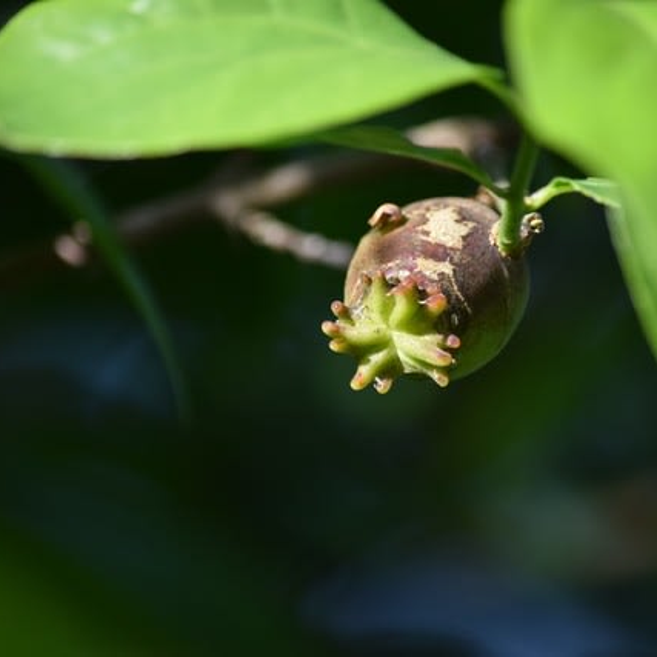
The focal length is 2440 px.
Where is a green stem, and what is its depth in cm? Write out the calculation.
Location: (517, 197)
Edges: (506, 254), (528, 134)
Apparent size = √((528 - 506)² + (254 - 134)²) = 122 px
True size ≈ 1.5 cm
Depth = focal length × true size / apparent size = 2440 × 1.5 / 122 = 30.0 cm
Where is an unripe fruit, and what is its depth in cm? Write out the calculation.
Location: (428, 293)
Edges: (351, 382), (537, 219)
Apparent size = √((537 - 351)² + (382 - 219)²) = 247 px
True size ≈ 3.1 cm
Depth = focal length × true size / apparent size = 2440 × 3.1 / 247 = 30.6 cm
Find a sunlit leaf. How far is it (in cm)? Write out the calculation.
Location: (405, 150)
Edges: (316, 136), (494, 182)
Apparent size = √((494 - 316)² + (182 - 136)²) = 184 px
True size ≈ 2.3 cm
Depth = focal length × true size / apparent size = 2440 × 2.3 / 184 = 30.5 cm
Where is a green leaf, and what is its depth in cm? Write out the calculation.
Location: (116, 260)
Edges: (48, 159), (190, 417)
Apparent size = √((190 - 48)² + (417 - 159)²) = 294 px
True size ≈ 4.5 cm
Depth = focal length × true size / apparent size = 2440 × 4.5 / 294 = 37.3 cm
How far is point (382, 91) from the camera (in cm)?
25.3
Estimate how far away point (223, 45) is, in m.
0.274
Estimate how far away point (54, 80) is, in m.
0.269
